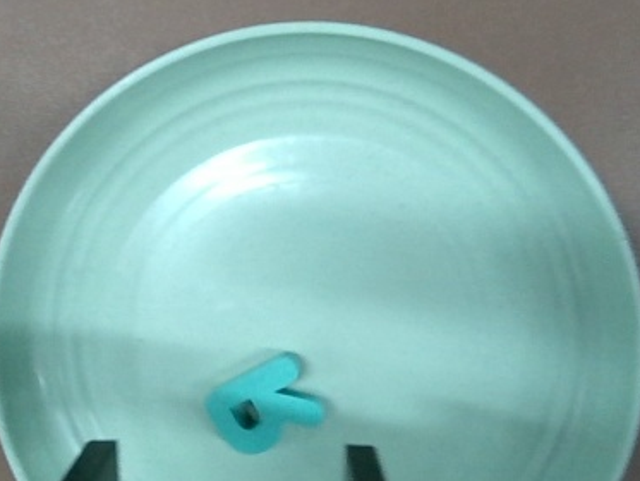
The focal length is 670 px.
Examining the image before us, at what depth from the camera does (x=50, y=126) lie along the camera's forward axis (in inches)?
8.69

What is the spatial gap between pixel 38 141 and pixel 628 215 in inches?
7.76

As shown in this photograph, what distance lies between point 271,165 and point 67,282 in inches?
3.05

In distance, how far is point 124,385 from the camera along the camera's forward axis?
8.76 inches

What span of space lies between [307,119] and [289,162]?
0.049 feet

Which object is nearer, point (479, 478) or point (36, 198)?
point (36, 198)

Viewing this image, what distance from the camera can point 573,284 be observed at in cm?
20.8

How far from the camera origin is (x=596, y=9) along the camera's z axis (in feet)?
0.704

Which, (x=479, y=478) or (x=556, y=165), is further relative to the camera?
(x=479, y=478)

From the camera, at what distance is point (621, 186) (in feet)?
0.721

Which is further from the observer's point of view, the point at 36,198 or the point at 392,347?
the point at 392,347

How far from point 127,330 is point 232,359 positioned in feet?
0.121

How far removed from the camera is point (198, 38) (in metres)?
0.217

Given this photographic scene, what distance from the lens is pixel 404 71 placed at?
0.654ft

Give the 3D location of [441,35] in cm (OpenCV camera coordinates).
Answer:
(3.9, -6.6, 21.6)

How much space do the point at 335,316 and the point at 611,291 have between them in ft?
0.274

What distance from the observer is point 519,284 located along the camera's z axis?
216 millimetres

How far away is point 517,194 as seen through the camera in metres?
0.210

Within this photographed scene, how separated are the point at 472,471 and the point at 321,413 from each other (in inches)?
2.10

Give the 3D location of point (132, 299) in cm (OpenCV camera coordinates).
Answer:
(-6.3, 2.0, 22.0)

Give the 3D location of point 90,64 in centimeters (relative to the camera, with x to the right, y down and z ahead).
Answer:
(-7.8, -5.9, 21.9)
